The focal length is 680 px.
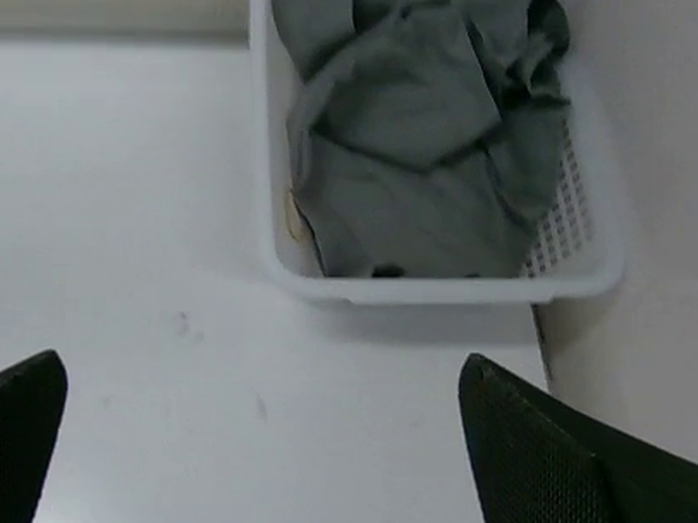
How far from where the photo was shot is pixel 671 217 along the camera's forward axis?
18.29 inches

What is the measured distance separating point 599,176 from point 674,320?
0.416 feet

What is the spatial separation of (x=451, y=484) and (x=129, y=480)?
0.781 ft

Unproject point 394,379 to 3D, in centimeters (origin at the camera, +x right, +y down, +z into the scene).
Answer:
(3.5, 9.4, 54.0)

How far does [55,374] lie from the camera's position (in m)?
0.137

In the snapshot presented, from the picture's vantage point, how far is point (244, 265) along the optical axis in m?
0.565

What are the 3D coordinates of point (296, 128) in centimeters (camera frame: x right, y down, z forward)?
(-4.3, -10.7, 54.5)

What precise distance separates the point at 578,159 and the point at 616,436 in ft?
1.584

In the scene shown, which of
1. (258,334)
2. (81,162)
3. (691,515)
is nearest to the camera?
(691,515)

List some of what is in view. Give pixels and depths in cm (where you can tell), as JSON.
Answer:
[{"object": "clothing", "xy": [410, 129], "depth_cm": 60.6}, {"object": "white mesh basket", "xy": [435, 284]}]

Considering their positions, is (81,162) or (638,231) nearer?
(638,231)

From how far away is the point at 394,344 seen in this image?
0.554 metres

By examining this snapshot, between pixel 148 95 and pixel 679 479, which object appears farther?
pixel 148 95

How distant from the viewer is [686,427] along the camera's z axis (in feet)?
1.471

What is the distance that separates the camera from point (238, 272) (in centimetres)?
56.1

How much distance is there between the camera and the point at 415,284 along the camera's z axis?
466 millimetres

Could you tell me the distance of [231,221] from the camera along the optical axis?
58.3 centimetres

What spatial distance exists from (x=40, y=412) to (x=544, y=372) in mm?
499
